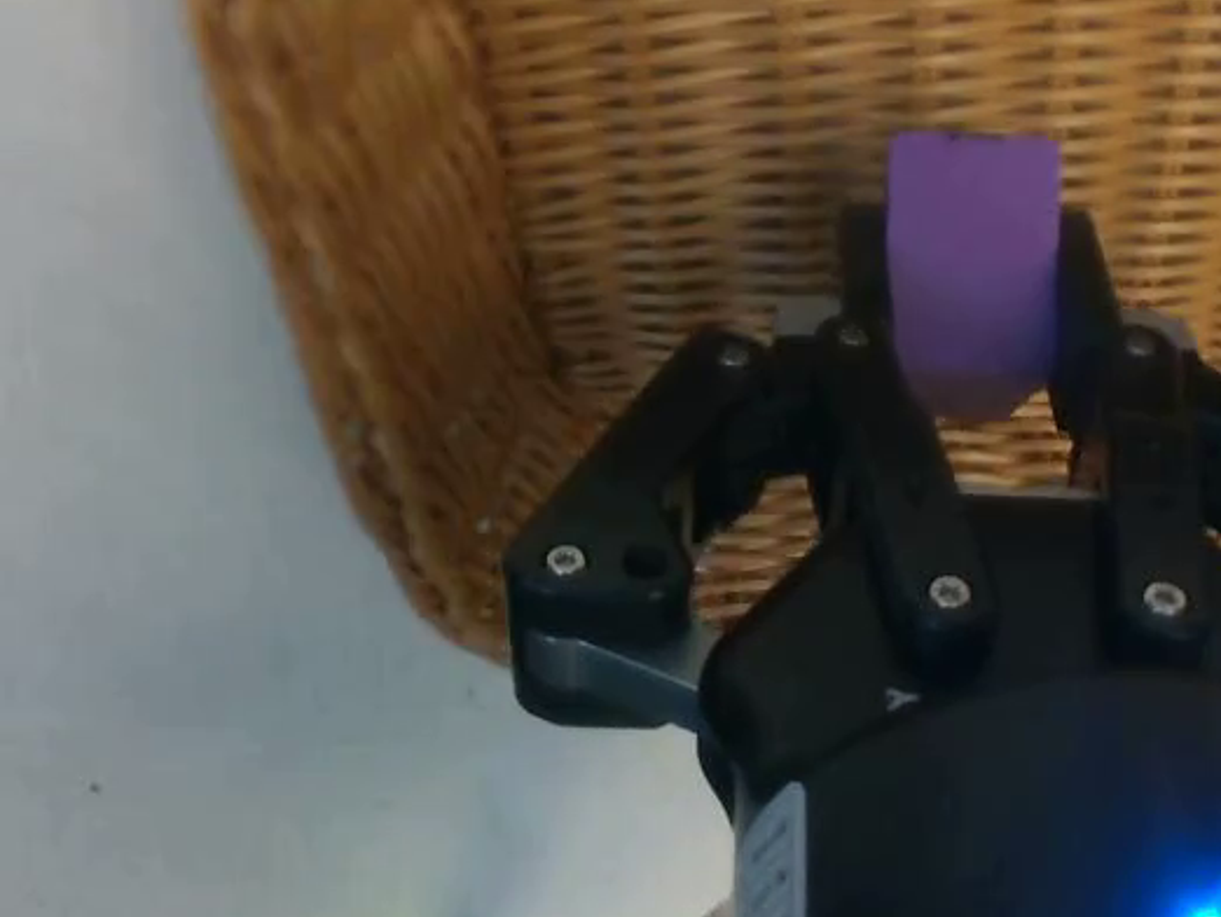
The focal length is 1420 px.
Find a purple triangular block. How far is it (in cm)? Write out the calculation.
Pixel: (971, 274)
Endpoints: (966, 419), (976, 139)
Span in pixels = sqrt((976 - 966)**2 + (419 - 139)**2) = 280 px
Real span ~ 4.2 cm
Distance = focal length * real span / span in pixels = 1420 * 4.2 / 280 = 21.3 cm
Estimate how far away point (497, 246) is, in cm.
30.2
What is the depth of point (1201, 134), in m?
0.29
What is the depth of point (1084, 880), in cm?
10.6
